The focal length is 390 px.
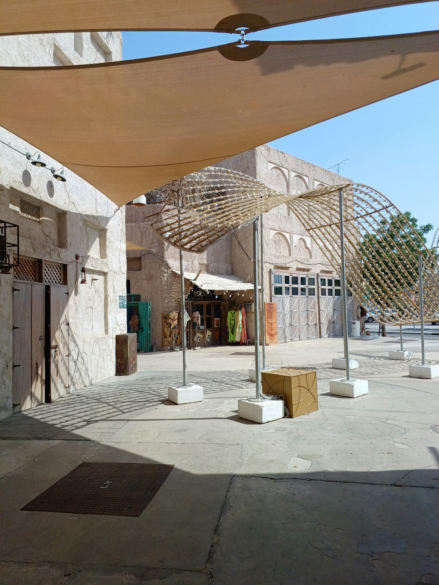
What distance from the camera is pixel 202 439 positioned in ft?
13.8

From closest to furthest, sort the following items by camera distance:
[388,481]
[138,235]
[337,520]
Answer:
[337,520] → [388,481] → [138,235]

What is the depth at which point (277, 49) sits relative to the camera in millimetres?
2822

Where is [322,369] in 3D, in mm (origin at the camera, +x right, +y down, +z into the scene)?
(2297, 1716, 8656)

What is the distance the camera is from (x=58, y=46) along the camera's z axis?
6.48 metres

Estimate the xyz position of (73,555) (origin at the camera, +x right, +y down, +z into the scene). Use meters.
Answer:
(-0.85, 1.54, 2.28)

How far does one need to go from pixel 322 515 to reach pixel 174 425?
8.24 ft

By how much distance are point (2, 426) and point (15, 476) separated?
171 cm

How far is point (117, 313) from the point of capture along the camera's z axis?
347 inches

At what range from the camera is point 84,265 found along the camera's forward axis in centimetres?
757

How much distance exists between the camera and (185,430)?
454 cm

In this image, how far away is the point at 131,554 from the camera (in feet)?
7.39

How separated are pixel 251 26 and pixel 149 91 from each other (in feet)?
3.46

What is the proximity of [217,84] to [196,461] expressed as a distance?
3302mm

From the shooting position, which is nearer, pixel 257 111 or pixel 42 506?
pixel 42 506

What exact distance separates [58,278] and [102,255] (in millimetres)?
1767

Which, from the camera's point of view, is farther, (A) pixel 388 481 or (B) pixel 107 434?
(B) pixel 107 434

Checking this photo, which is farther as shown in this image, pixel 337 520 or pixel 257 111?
pixel 257 111

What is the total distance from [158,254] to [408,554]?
13.3 metres

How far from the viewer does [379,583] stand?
1.96m

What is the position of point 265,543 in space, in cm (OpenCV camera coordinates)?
(27, 150, 233)

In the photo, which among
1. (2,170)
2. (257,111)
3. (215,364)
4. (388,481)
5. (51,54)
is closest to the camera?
(388,481)

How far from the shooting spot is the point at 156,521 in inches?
103
